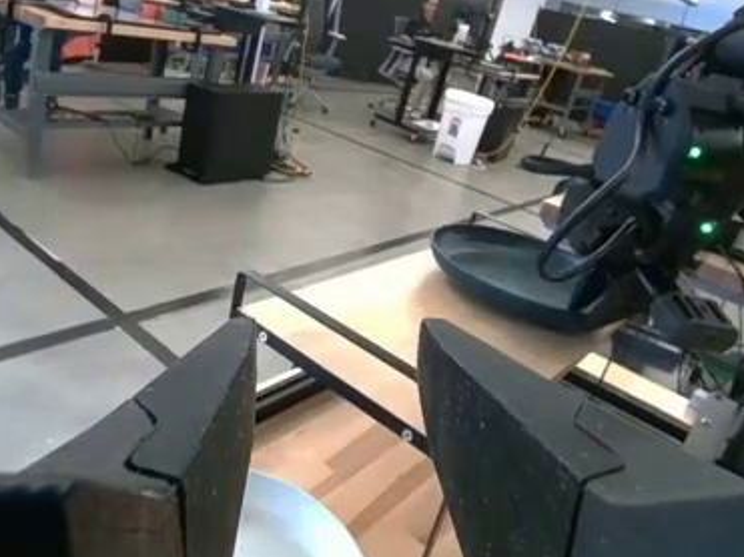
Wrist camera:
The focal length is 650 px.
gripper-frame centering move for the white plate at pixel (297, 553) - left by 0.3 centimetres; down by 32.2 centimetres
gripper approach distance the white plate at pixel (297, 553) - 26.6 centimetres
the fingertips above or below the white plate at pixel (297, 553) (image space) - above
